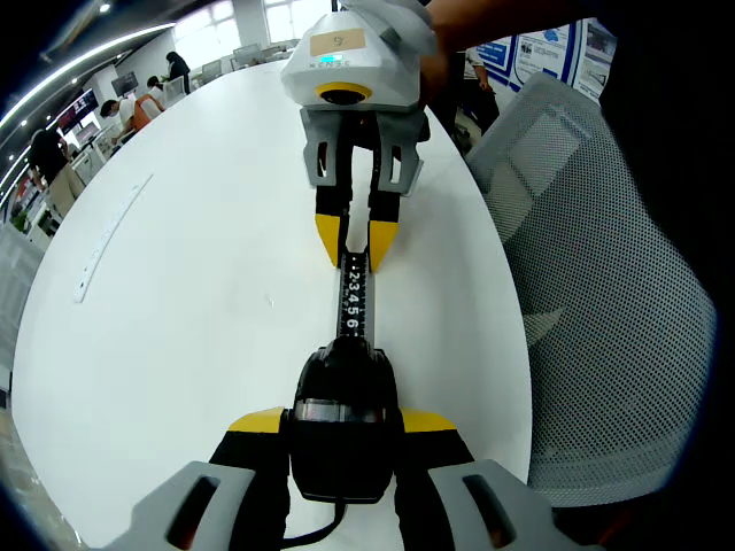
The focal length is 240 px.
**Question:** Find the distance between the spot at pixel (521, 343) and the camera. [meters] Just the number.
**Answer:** 0.17

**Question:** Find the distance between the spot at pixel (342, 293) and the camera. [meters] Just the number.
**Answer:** 0.20

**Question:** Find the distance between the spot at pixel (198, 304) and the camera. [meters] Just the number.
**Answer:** 0.20

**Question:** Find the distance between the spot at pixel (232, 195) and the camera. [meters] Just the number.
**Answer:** 0.27

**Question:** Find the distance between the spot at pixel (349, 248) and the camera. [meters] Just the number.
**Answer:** 0.22

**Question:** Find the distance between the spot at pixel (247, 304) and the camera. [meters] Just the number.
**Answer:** 0.20

